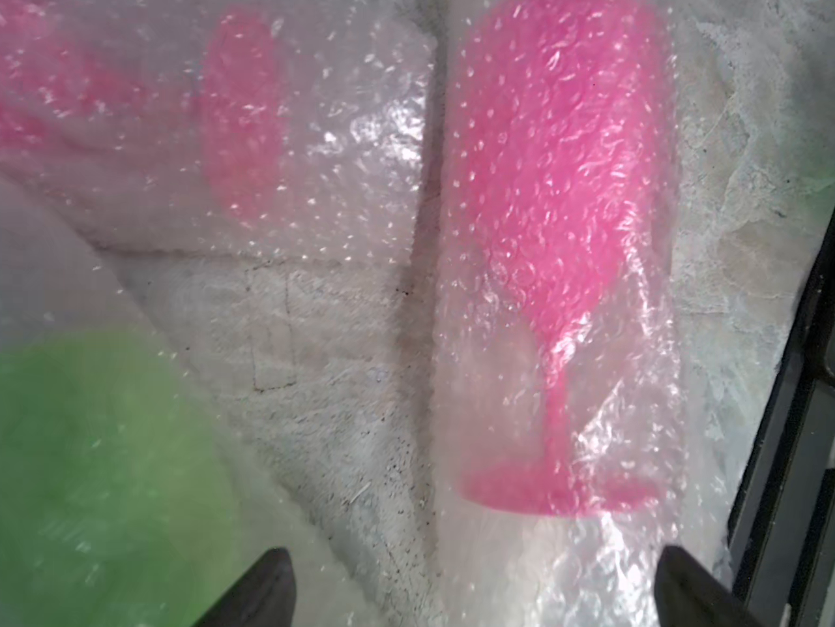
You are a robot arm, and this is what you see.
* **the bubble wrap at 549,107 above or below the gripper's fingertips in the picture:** above
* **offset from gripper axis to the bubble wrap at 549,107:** 1.1 inches to the right / 3.1 inches up
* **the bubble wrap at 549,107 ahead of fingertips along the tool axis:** 4.2 inches
